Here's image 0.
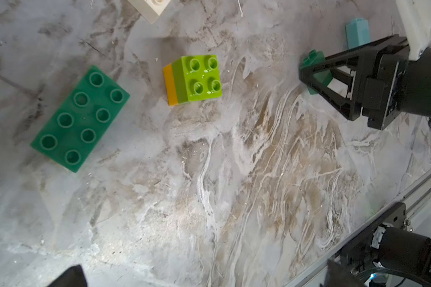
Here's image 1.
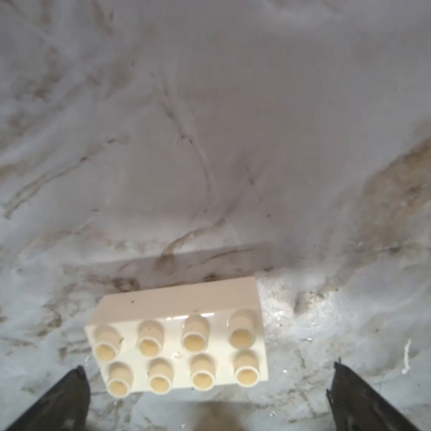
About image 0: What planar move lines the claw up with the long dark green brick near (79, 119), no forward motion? 0.083 m left and 0.027 m up.
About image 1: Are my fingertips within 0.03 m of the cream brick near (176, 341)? Yes
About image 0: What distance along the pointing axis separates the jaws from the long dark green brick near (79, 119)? It's 0.088 m.
